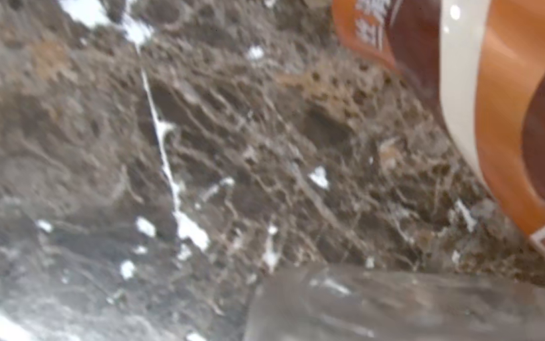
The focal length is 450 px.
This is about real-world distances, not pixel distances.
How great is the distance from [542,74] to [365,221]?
0.058 m

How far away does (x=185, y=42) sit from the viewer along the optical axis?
0.130 metres

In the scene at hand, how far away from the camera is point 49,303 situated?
0.123 meters

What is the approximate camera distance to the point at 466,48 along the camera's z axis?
7.9 cm

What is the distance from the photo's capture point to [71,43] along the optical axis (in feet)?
0.439

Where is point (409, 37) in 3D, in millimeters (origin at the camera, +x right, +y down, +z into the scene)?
(26, -24, 87)

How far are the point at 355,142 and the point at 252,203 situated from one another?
0.030m

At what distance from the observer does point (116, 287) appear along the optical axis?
0.122 metres

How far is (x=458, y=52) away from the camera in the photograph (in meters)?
0.080

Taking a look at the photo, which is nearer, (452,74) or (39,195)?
(452,74)

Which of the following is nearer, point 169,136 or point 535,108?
point 535,108

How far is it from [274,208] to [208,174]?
0.059ft

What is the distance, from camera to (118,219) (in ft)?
0.409

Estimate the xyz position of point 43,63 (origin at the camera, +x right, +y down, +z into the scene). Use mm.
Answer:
(-51, -22, 134)

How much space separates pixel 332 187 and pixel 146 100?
0.049 m

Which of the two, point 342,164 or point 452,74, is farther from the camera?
point 342,164

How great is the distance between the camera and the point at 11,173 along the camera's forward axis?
0.130 m

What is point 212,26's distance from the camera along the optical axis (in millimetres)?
130

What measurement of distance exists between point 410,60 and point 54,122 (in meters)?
0.088

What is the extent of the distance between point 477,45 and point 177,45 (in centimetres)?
7.8

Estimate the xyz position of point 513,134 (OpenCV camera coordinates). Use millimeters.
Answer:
(42, -7, 73)
